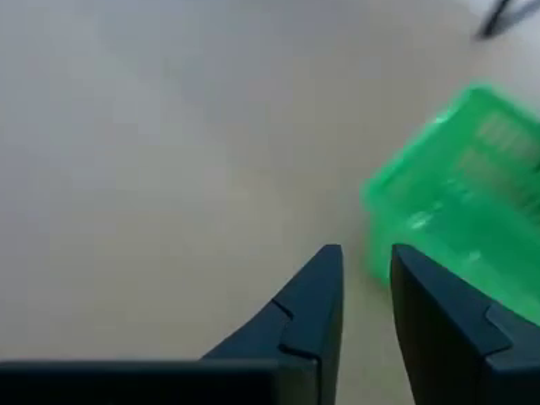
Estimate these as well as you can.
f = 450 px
camera-to-surface at (x=94, y=24) distance = 31.0 centimeters
camera depth of the surface at (x=218, y=242) = 22.5 centimeters
the surface at (x=296, y=205) depth (from camera) = 24.1 centimeters
the surface at (x=427, y=394) depth estimate = 7.9 centimeters
closer to camera (the surface at (x=32, y=169) vs the surface at (x=188, y=55)) = the surface at (x=32, y=169)
